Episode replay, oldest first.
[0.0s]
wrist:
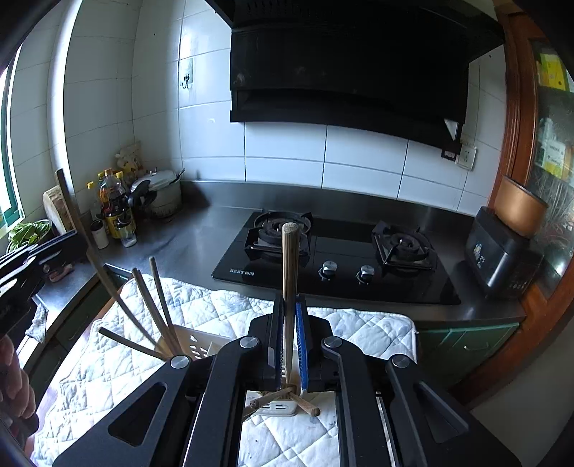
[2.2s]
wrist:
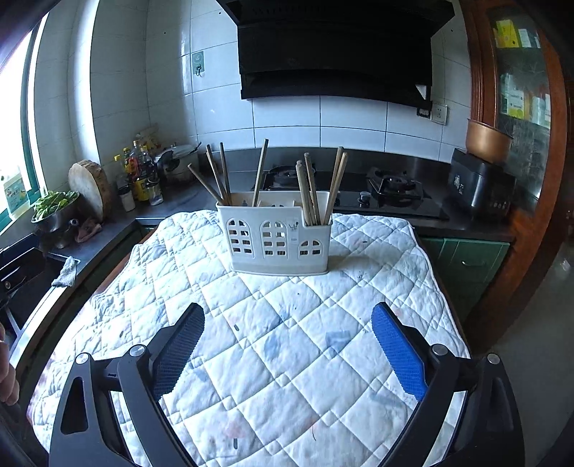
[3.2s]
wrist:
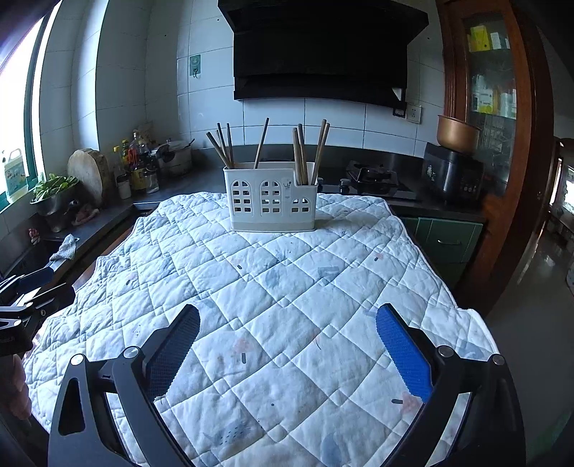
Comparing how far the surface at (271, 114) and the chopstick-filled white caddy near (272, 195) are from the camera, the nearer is the chopstick-filled white caddy near (272, 195).
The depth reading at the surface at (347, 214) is 563 millimetres.
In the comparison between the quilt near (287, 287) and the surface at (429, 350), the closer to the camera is the surface at (429, 350).
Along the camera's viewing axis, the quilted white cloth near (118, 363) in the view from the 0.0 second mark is 307 millimetres out.
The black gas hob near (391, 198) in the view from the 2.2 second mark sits 757 millimetres from the camera.
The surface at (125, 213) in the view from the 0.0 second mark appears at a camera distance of 661 millimetres.
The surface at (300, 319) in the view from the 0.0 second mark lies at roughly 100 millimetres from the camera.
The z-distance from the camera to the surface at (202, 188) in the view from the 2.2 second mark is 920 millimetres.
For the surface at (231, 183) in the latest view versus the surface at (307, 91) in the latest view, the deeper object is the surface at (307, 91) in the latest view.
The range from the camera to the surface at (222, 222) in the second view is 371 millimetres.
